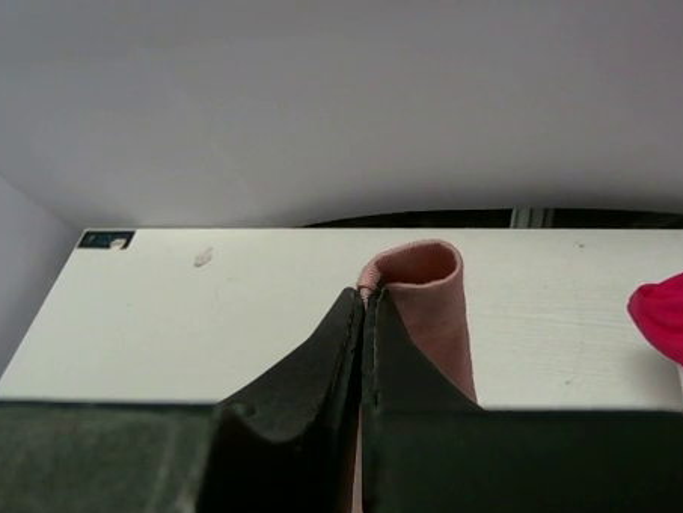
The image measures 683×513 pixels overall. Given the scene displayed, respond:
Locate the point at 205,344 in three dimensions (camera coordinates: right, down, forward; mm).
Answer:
(-170, 111, 765)

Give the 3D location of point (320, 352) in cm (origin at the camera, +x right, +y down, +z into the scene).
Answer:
(-0.3, 1.6, 10.2)

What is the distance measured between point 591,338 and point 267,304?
1.287 ft

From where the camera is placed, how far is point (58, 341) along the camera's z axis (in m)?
0.879

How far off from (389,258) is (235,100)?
0.558 metres

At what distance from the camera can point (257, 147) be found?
0.725 metres

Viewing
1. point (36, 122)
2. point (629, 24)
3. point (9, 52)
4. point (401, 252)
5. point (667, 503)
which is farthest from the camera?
point (36, 122)

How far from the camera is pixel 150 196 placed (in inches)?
34.57

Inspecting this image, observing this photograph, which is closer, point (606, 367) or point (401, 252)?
point (401, 252)

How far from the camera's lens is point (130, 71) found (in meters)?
0.665

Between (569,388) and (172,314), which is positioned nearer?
(569,388)

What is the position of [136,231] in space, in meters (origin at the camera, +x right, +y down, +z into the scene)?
(-0.318, -0.040, 0.948)

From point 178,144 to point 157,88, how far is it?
0.303 feet

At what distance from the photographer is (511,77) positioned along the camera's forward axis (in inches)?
20.94

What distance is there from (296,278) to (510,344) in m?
0.292

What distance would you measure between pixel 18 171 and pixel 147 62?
1.214 ft

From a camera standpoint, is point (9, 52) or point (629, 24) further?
point (9, 52)

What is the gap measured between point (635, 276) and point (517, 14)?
294 mm

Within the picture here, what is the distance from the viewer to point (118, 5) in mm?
588

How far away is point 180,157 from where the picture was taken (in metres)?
0.781

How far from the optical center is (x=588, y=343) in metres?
0.569

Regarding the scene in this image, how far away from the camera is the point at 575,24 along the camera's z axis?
0.465m

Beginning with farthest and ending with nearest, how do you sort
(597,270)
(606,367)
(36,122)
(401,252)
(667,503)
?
1. (36,122)
2. (597,270)
3. (606,367)
4. (401,252)
5. (667,503)
